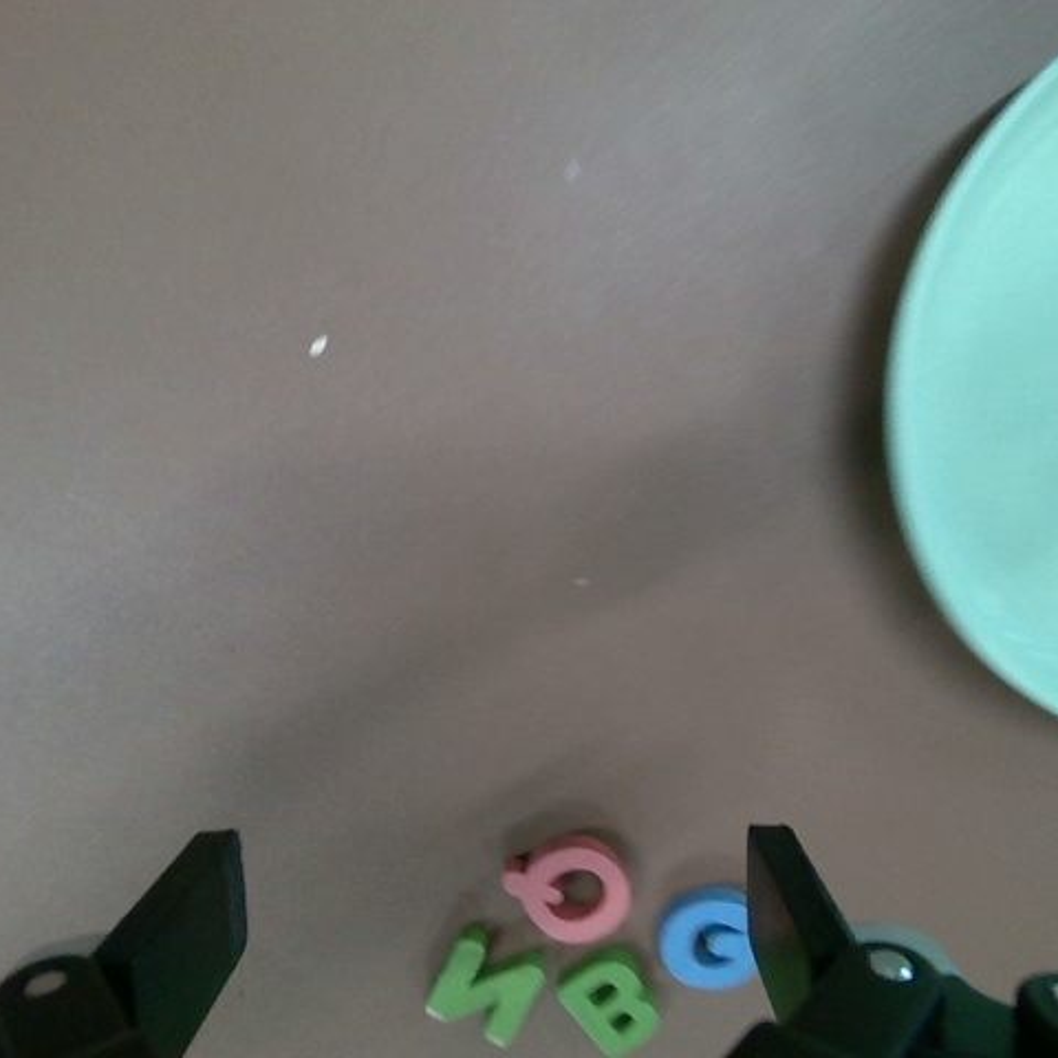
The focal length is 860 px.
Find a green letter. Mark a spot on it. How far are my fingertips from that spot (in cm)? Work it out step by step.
Where the fingertips would meet: at (495, 843), depth ≈ 16.4 cm
Green letter: at (470, 986), depth ≈ 26.5 cm
Forward = object depth - fingertip depth = 26.5 - 16.4 = 10.1 cm
Right of the fingertips ≈ -1.5 cm
Down from the fingertips ≈ 8.2 cm
Straight-line distance = sqrt(forward^2 + right^2 + down^2) = sqrt(10.1^2 + (-1.5)^2 + 8.2^2) = 13.1 cm
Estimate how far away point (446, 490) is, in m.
0.241
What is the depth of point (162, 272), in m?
0.230
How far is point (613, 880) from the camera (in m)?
0.257
